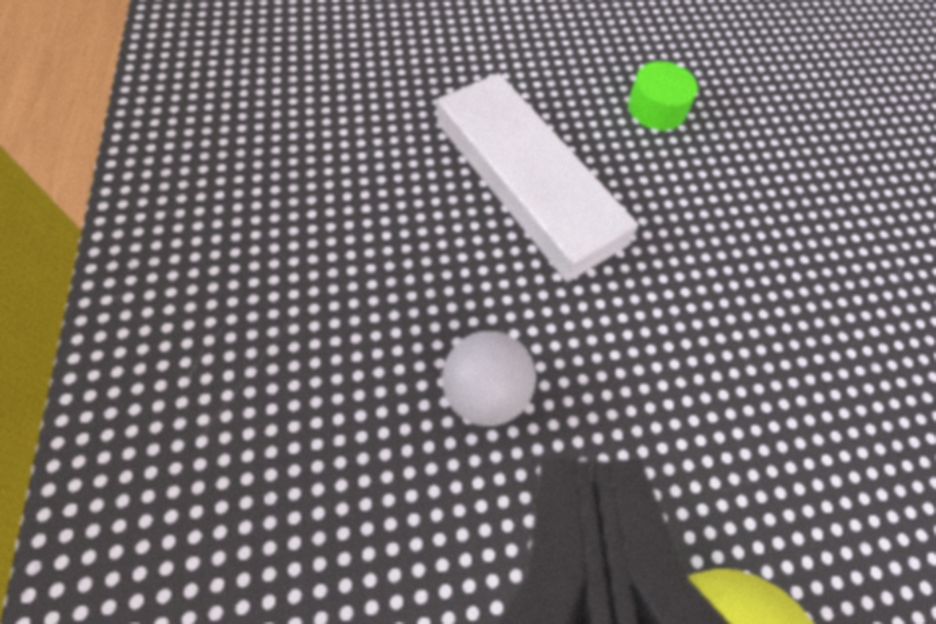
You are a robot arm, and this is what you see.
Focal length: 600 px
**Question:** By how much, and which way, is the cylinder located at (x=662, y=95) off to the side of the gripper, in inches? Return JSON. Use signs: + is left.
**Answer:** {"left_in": -2.9}

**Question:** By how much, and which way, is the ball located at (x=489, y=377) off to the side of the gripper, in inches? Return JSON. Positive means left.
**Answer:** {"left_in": 1.1}

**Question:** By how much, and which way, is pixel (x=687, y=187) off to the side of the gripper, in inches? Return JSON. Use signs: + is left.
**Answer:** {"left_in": -3.5}

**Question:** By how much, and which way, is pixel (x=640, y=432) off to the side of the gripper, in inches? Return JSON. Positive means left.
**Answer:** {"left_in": -1.7}

